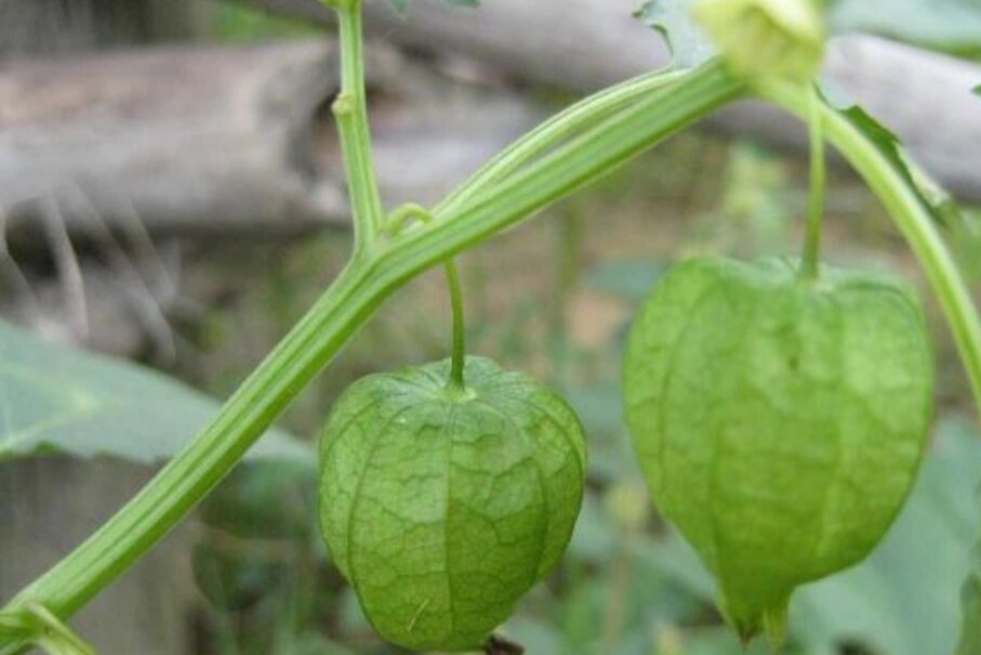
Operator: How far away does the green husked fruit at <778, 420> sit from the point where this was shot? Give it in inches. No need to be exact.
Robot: around 9 in
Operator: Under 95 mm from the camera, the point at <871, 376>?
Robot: no
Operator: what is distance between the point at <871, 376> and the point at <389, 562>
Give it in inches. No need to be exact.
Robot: around 2 in
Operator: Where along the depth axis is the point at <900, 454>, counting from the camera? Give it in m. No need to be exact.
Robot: around 0.24 m
